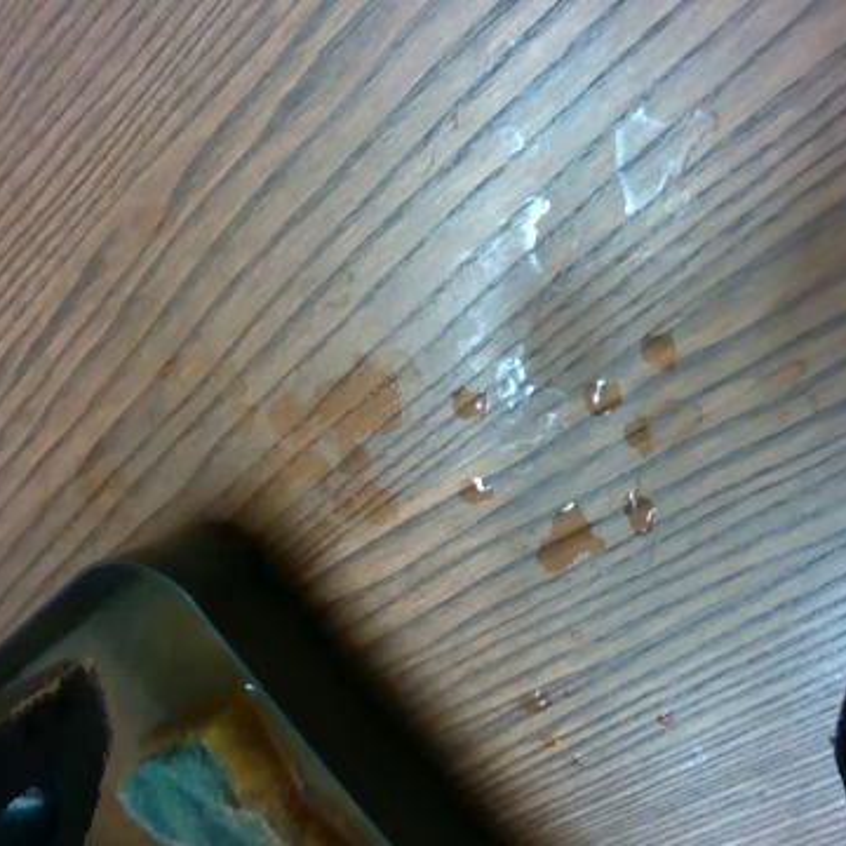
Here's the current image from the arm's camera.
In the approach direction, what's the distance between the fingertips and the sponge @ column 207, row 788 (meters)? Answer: Along where the gripper points, the separation between its tips and the sponge @ column 207, row 788 is 0.10 m.
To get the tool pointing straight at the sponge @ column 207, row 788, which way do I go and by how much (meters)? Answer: The gripper is lined up with the sponge @ column 207, row 788 once it moves 0.09 m left and 0.14 m down.
